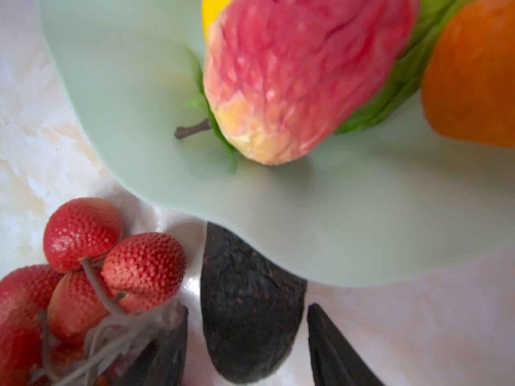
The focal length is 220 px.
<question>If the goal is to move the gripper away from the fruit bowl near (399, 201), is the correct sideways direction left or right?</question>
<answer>left</answer>
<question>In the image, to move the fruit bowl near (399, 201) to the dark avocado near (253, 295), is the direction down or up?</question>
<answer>down</answer>
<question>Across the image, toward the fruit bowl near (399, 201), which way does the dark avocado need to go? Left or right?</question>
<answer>right</answer>
